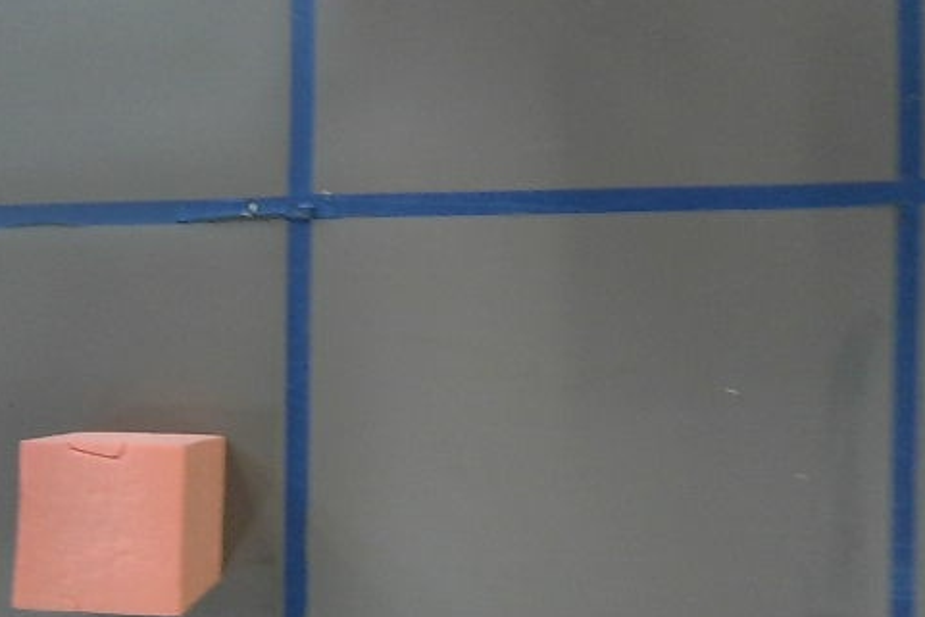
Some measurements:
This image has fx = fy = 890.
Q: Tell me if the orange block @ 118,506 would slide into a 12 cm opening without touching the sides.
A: yes
